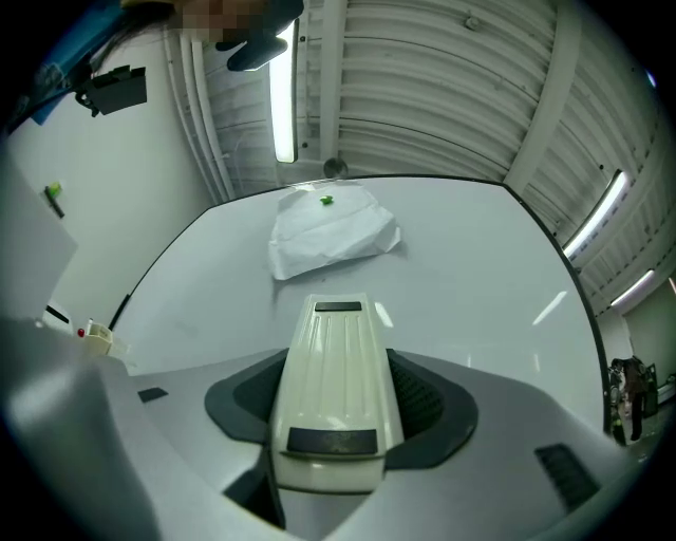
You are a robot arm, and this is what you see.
Query: Could you estimate how far point (413, 189) is from the camera? Answer in a sentence.
Result: From the viewpoint of this photo, point (413, 189) is 12.2 inches away.
Query: Give the depth of point (236, 157) relative to the camera. Answer in a sentence.
Result: In camera coordinates, point (236, 157) has a depth of 57.5 inches.
Query: depth from camera for point (337, 176)
Answer in a sentence.
Result: Point (337, 176) lies at roughly 46.5 inches from the camera.
Query: Is point (213, 168) nearer the camera than point (452, 286), or is it the reverse? Answer in a sentence.
Result: Of point (213, 168) and point (452, 286), the shallower in depth is point (452, 286).
